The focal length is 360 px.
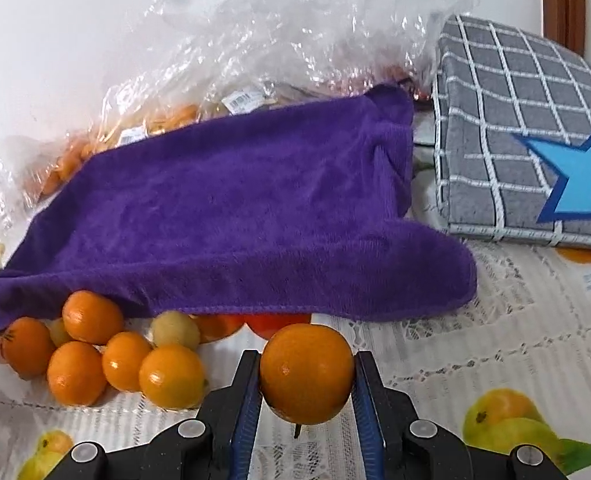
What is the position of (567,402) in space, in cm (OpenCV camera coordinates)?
(12.8, 7.3, 11.9)

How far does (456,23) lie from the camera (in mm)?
325

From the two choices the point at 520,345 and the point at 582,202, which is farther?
the point at 582,202

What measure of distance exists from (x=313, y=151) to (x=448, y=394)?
0.235 metres

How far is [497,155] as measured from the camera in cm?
23.9

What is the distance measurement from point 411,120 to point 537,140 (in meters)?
0.122

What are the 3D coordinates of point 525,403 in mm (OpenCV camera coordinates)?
(106, 73, 128)

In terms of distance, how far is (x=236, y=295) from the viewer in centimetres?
19.9

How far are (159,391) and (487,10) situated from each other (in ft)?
1.997

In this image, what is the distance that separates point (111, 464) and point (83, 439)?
14.0cm

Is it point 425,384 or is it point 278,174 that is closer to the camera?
point 425,384

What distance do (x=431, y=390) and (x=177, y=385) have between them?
119 millimetres

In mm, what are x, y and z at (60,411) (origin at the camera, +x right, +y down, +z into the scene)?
(-153, 105, 174)

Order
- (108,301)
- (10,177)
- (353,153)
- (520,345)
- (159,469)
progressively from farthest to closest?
(10,177) > (353,153) > (108,301) > (520,345) > (159,469)

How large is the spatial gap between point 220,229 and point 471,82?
25.8 centimetres

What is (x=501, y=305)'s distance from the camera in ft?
0.552

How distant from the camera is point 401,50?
310 millimetres

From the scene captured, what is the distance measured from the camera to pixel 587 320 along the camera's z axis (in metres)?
0.144

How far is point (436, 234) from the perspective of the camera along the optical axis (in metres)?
0.170

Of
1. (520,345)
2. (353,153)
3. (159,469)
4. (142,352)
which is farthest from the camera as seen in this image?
(353,153)

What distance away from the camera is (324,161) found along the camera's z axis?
11.80 inches

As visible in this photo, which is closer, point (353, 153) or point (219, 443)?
point (219, 443)

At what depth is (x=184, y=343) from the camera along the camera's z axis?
180 millimetres
